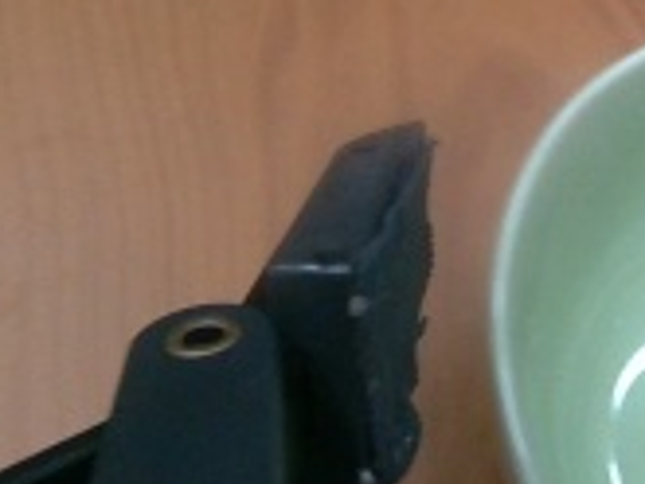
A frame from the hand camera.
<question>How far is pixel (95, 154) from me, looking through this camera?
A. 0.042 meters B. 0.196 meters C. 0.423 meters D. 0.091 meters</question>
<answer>B. 0.196 meters</answer>
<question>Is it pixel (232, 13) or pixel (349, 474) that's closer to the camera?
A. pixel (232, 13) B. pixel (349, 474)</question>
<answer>B. pixel (349, 474)</answer>
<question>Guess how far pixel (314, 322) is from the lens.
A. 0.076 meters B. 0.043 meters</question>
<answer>A. 0.076 meters</answer>
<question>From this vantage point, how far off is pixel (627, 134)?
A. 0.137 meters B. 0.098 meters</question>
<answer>A. 0.137 meters</answer>
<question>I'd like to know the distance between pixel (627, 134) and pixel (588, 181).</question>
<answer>0.011 meters</answer>
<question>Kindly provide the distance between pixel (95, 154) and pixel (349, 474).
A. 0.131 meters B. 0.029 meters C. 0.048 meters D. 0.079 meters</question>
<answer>A. 0.131 meters</answer>
